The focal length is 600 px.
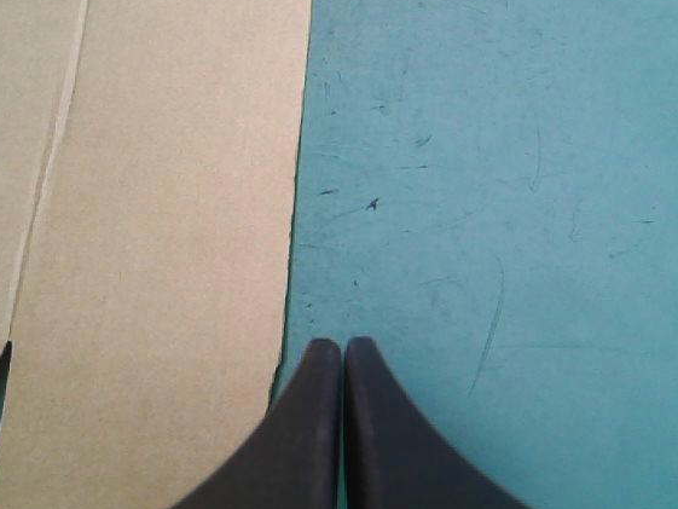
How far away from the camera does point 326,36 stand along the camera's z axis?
25.0 cm

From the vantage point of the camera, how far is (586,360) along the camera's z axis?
21.7cm

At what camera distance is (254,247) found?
231mm

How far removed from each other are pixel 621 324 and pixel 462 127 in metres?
0.094

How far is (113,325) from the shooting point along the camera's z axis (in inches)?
8.75

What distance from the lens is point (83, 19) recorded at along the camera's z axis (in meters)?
0.256

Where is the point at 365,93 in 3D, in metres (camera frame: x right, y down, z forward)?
(0.011, -0.066, 0.244)

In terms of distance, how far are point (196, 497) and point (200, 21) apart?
0.229 m

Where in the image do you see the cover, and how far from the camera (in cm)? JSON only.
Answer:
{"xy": [174, 204], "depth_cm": 23.5}

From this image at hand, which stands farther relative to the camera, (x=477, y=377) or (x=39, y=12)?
(x=39, y=12)

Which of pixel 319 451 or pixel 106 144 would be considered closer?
pixel 319 451

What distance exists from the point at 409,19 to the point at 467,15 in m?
0.024

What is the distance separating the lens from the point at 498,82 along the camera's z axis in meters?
0.242

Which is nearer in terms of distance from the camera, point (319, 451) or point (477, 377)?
point (319, 451)

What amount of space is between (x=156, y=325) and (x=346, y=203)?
0.085 meters

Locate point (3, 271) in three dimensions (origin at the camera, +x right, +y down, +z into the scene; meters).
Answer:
(-0.128, 0.006, 0.227)

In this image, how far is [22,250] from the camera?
0.753ft

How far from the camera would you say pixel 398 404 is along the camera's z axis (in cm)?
9.3
